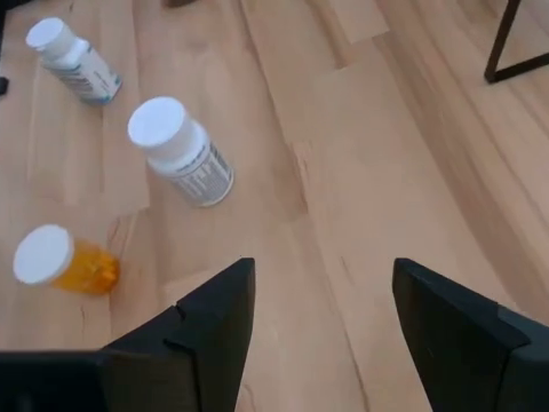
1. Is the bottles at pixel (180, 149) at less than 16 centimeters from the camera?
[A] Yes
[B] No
B
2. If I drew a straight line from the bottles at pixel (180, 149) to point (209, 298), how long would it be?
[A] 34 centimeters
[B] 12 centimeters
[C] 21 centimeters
C
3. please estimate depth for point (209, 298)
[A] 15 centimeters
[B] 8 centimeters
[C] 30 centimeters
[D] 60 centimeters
B
